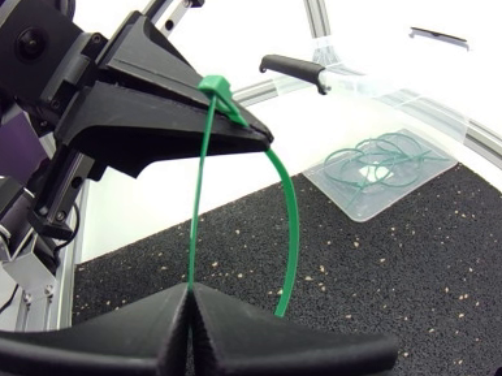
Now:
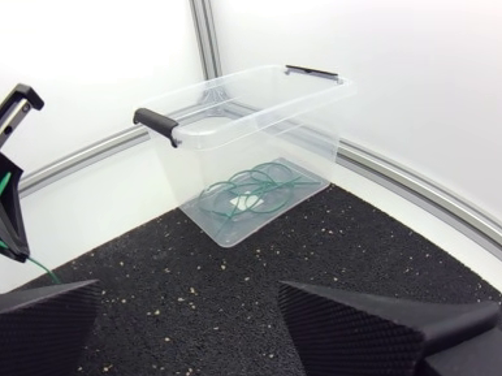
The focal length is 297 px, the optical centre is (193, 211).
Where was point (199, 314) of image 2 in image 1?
[330, 297]
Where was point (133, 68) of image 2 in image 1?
[239, 27]
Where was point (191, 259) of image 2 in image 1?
[320, 232]
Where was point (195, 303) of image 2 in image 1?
[325, 284]
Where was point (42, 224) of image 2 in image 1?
[142, 185]
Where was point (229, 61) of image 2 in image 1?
[340, 25]
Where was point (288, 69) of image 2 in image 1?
[412, 31]
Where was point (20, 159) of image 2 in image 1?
hidden
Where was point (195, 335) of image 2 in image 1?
[324, 322]
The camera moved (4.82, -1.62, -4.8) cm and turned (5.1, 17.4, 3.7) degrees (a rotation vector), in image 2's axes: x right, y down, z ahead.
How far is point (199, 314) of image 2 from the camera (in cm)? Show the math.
Same point in image 1: (330, 297)
Lens distortion: too large to triangulate
Estimated depth: about 32.0 cm
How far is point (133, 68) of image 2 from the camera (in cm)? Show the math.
Same point in image 1: (239, 27)
Lens distortion: too large to triangulate
Estimated depth: about 70.3 cm
